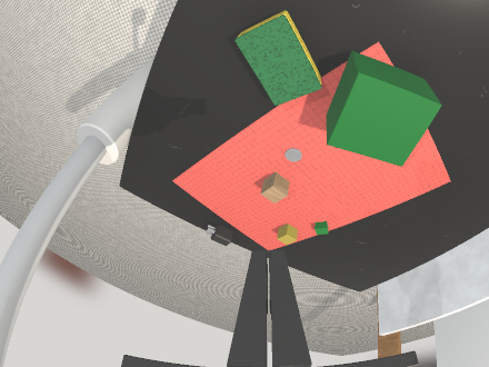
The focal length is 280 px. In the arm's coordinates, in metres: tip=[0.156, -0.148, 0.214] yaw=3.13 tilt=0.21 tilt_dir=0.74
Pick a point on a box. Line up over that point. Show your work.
Box: at (379, 110)
Going straight down, the gripper lands at: (298, 70)
Gap right in the picture: about 0.082 m
Gap up in the picture: about -0.018 m
Picture right, in the arm's axes = (cos(yaw), sin(yaw)) = (cos(3.13), sin(3.13)) = (-1.000, 0.012)
Picture up, in the arm's axes = (-sin(yaw), cos(yaw)) = (-0.012, -1.000)
Move = gap right * picture right + gap up * picture up = 0.082 * (-1.000, 0.012) + (-0.018) * (-0.012, -1.000) = (-0.082, 0.019) m
New position = tip + move = (0.156, -0.148) + (-0.082, 0.019) = (0.074, -0.129) m
Length of the move = sqrt((-0.082)^2 + 0.019^2) = 0.084 m
Lined up before moving (within 0.02 m)? 0.084 >= 0.02, so no
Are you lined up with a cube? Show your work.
Cube: at (287, 234)
Going straight down, the gripper lands at: (298, 70)
Gap right in the picture: about -0.001 m
Gap up in the picture: about -0.301 m
Picture right, in the arm's axes = (cos(yaw), sin(yaw)) = (cos(3.13), sin(3.13)) = (-1.000, 0.012)
Picture up, in the arm's axes = (-sin(yaw), cos(yaw)) = (-0.012, -1.000)
Move = gap right * picture right + gap up * picture up = -0.001 * (-1.000, 0.012) + (-0.301) * (-0.012, -1.000) = (0.005, 0.301) m
New position = tip + move = (0.156, -0.148) + (0.005, 0.301) = (0.161, 0.153) m
Length of the move = sqrt(0.005^2 + 0.301^2) = 0.301 m
Lined up (within 0.02 m)? 0.301 >= 0.02, so no
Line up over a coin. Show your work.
Coin: at (293, 155)
Going straight down, the gripper lands at: (298, 70)
Gap right in the picture: about 0.000 m
Gap up in the picture: about -0.136 m
Picture right, in the arm's axes = (cos(yaw), sin(yaw)) = (cos(3.13), sin(3.13)) = (-1.000, 0.012)
Picture up, in the arm's axes = (-sin(yaw), cos(yaw)) = (-0.012, -1.000)
Move = gap right * picture right + gap up * picture up = 0.000 * (-1.000, 0.012) + (-0.136) * (-0.012, -1.000) = (0.002, 0.136) m
New position = tip + move = (0.156, -0.148) + (0.002, 0.136) = (0.158, -0.012) m
Length of the move = sqrt(0.002^2 + 0.136^2) = 0.136 m
Lined up before moving (within 0.02 m)? 0.136 >= 0.02, so no
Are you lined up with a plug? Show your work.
Plug: at (220, 234)
Going straight down, the gripper lands at: (298, 70)
Gap right in the picture: about -0.127 m
Gap up in the picture: about -0.333 m
Picture right, in the arm's axes = (cos(yaw), sin(yaw)) = (cos(3.13), sin(3.13)) = (-1.000, 0.012)
Picture up, in the arm's axes = (-sin(yaw), cos(yaw)) = (-0.012, -1.000)
Move = gap right * picture right + gap up * picture up = -0.127 * (-1.000, 0.012) + (-0.333) * (-0.012, -1.000) = (0.131, 0.331) m
New position = tip + move = (0.156, -0.148) + (0.131, 0.331) = (0.287, 0.183) m
Length of the move = sqrt(0.131^2 + 0.331^2) = 0.356 m
Lined up (within 0.02 m)? 0.356 >= 0.02, so no
